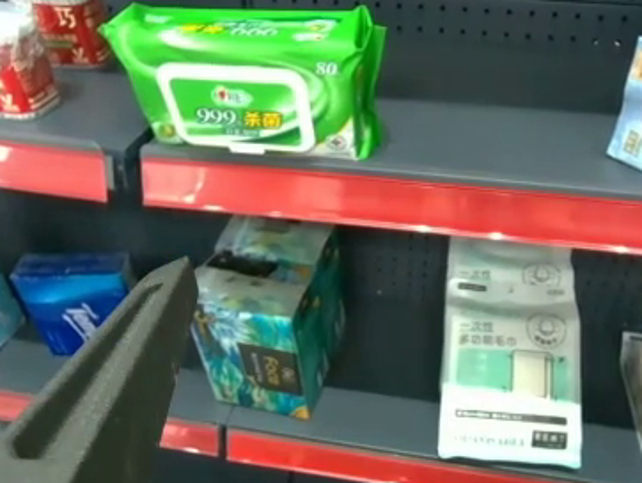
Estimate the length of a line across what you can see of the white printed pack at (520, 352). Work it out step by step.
Actual size ~ 17.2 cm
Edges: (446, 349), (579, 356)
Apparent size = sqrt((579 - 446)**2 + (356 - 349)**2) = 133 px
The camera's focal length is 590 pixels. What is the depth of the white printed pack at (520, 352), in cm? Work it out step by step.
Distance = focal length * actual size / apparent size = 590 * 17.2 / 133 = 76.3 cm
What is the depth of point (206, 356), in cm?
78.6
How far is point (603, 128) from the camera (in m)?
0.53
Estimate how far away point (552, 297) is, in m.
0.79
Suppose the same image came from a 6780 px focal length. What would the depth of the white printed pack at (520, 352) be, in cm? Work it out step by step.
Distance = focal length * actual size / apparent size = 6780 * 17.2 / 133 = 876.8 cm
